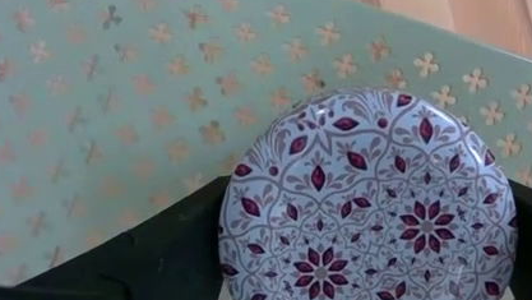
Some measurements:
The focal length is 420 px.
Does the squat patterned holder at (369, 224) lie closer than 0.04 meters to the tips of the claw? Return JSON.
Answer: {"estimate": true}
